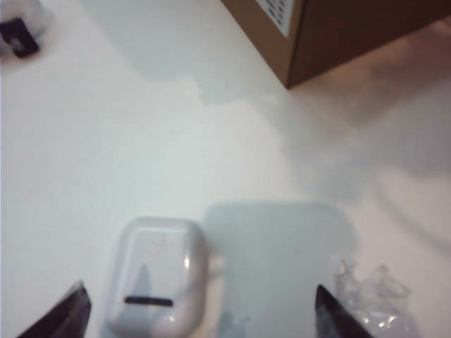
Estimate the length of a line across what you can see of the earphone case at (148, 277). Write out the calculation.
Actual size ≈ 4.8 cm
Endpoints: (111, 274), (206, 284)
Apparent size = sqrt((206 - 111)^2 + (284 - 274)^2) = 96 px
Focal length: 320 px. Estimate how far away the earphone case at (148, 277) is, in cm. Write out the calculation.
Depth = focal length * actual size / apparent size = 320 * 4.8 / 96 = 16.0 cm
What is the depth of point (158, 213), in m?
0.19
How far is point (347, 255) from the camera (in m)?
0.18
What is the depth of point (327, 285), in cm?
17.0
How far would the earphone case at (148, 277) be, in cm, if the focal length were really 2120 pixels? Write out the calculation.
Depth = focal length * actual size / apparent size = 2120 * 4.8 / 96 = 106.0 cm
